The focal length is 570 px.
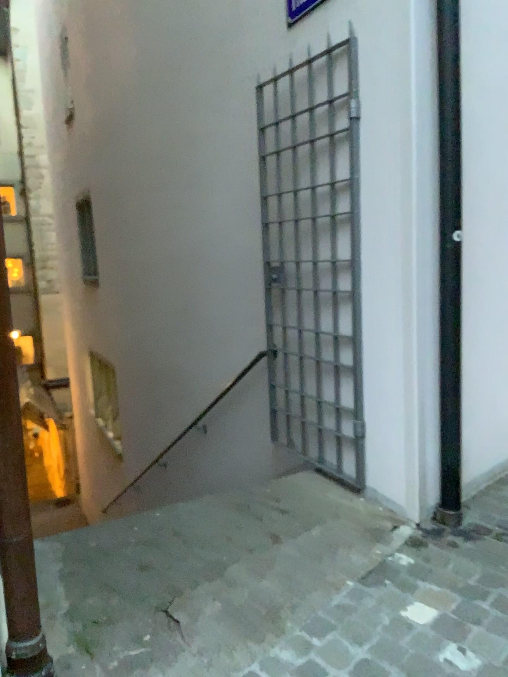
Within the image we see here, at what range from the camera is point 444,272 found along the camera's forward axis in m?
2.30

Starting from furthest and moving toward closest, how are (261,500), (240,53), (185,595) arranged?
(240,53) > (261,500) > (185,595)

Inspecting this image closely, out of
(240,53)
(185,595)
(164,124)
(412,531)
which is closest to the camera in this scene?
(185,595)

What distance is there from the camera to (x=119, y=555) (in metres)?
2.33

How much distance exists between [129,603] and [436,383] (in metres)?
1.45

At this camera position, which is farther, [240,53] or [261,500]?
[240,53]

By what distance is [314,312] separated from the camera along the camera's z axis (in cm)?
310

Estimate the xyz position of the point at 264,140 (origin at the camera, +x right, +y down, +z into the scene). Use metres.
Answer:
(0.07, -1.15, 3.41)

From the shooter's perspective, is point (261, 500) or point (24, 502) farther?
point (261, 500)

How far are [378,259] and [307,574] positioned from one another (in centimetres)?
135

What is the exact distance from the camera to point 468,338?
2.57m

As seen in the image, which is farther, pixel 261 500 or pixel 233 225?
pixel 233 225

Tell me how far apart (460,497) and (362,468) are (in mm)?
476

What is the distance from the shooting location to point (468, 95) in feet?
8.40

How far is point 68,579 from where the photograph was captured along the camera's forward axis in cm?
216

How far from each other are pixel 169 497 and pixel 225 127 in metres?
2.88

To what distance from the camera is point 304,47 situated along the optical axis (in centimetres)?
294

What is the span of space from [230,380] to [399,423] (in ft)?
6.70

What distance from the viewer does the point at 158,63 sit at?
4.93 meters

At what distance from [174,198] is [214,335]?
1.29 metres

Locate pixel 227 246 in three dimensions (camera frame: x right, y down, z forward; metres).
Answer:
(-0.19, -0.63, 4.18)

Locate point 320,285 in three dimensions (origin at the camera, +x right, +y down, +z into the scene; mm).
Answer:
(359, -243, 3029)

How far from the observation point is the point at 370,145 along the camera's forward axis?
8.24 feet
